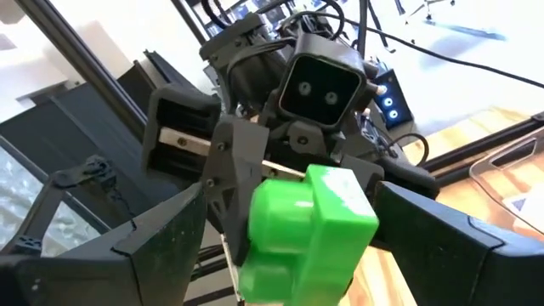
Between the spot at pixel [443, 130] and the spot at pixel [470, 105], the greater distance from the camera belongs to the spot at pixel [470, 105].
Measured in 3D, the distance from the spot at pixel [185, 127] to the spot at pixel [443, 130] is 72.8 centimeters.
The scene depth at the spot at pixel [311, 177] is 10.1 centimeters.
